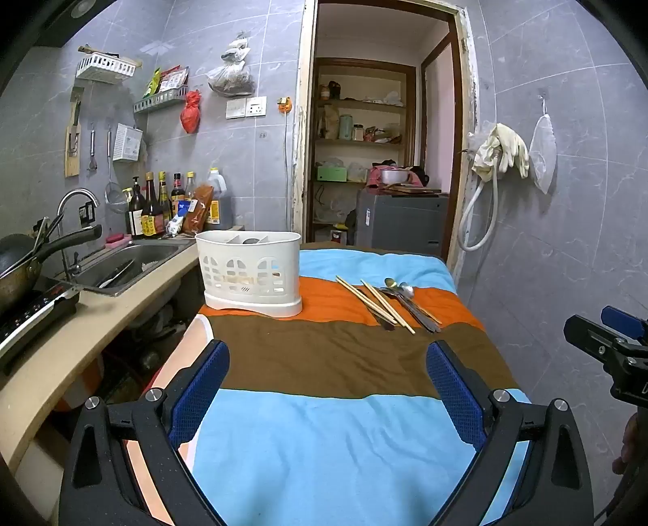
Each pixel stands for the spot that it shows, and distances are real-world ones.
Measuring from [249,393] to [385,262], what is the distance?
46.8cm

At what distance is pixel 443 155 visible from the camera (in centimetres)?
142.6

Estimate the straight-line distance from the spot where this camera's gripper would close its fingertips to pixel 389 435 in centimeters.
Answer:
15.4

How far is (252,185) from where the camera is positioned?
937mm

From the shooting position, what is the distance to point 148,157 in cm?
86.9

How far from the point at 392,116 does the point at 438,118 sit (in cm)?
64.1

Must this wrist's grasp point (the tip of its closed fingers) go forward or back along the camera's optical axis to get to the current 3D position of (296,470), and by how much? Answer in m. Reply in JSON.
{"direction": "forward", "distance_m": 0.034}

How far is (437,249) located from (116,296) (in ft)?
5.03

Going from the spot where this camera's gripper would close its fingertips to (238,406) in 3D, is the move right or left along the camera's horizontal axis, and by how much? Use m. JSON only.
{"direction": "left", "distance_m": 0.095}

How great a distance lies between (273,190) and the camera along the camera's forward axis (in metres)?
0.95

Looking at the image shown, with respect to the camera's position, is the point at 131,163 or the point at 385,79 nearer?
the point at 131,163

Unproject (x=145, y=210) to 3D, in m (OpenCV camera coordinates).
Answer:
(-0.708, -0.246, 0.763)

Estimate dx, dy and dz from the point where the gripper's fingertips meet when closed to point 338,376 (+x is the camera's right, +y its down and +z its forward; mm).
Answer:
(16, 90, 151)

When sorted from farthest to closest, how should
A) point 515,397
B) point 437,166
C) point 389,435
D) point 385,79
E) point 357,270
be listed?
1. point 385,79
2. point 437,166
3. point 357,270
4. point 515,397
5. point 389,435

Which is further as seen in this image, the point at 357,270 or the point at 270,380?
the point at 357,270

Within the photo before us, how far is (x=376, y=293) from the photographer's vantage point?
0.49 metres

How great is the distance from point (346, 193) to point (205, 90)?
1577 millimetres

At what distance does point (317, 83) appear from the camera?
5.628 ft

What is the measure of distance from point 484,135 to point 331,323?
92.3 centimetres

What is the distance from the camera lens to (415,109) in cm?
174.0

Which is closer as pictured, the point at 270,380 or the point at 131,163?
the point at 270,380

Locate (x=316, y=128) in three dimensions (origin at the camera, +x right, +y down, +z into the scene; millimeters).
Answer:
(-80, -1262, 1911)

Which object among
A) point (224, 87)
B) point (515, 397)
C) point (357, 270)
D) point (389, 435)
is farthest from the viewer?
point (224, 87)

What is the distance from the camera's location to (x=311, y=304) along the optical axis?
0.45 metres

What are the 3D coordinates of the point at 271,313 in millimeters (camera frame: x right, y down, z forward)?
(-90, 67, 402)

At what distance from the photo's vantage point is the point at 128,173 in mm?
762

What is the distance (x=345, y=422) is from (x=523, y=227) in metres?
0.89
